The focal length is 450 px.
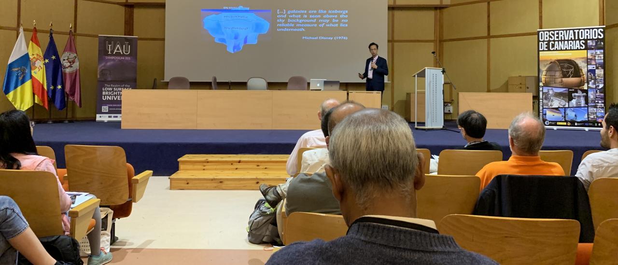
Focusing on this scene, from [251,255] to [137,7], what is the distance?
8.79 metres

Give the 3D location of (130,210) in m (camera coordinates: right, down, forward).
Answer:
(-1.14, 0.50, 2.87)

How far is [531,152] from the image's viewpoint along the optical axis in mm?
2008

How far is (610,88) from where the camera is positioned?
7.82 metres

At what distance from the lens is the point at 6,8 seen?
27.1ft

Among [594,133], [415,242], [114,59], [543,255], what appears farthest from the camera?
[114,59]

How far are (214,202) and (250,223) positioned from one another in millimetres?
1174

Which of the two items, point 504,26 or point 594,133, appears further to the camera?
point 504,26

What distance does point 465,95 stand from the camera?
23.5 feet

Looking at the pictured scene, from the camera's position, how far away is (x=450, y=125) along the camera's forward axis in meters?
8.01

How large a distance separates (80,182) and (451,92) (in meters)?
8.35

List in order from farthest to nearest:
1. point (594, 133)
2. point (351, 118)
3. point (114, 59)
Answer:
1. point (114, 59)
2. point (594, 133)
3. point (351, 118)

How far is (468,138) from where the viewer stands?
315cm

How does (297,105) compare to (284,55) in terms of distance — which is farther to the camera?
(284,55)

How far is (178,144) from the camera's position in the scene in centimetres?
495

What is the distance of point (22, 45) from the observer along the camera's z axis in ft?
26.0

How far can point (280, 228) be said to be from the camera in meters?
2.30

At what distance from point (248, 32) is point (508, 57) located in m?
5.35

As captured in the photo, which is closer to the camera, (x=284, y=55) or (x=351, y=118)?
(x=351, y=118)

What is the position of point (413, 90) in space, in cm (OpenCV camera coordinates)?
(226, -90, 968)

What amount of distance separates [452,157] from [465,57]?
7.66 m

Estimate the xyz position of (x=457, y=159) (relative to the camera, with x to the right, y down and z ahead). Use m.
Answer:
(0.86, 0.16, 2.60)

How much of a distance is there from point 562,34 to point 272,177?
5.82m
